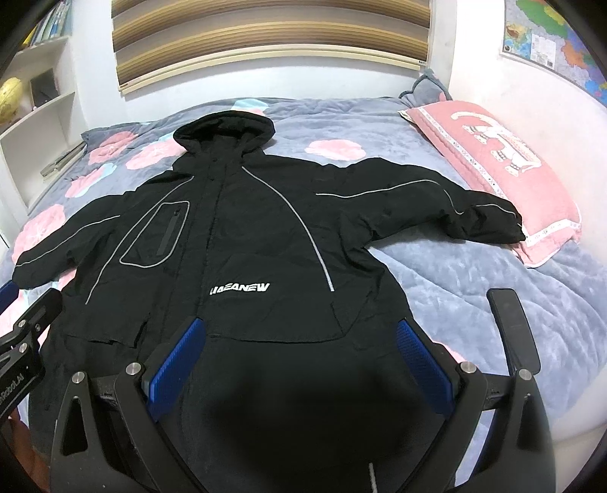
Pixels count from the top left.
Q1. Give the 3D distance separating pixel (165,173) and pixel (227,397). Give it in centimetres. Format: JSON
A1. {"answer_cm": 50.5}

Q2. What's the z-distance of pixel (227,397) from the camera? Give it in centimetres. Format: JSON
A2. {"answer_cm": 18.7}

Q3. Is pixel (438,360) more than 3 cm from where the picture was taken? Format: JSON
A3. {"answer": true}

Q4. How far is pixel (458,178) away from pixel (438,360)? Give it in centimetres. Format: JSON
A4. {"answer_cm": 61.1}

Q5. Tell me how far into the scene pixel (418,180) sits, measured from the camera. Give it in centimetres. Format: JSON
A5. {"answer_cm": 36.8}

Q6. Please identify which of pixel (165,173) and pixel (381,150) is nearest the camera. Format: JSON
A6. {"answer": "pixel (165,173)"}

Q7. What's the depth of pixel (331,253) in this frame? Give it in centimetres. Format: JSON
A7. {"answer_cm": 32.6}

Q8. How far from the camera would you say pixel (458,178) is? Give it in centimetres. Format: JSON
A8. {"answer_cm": 49.2}

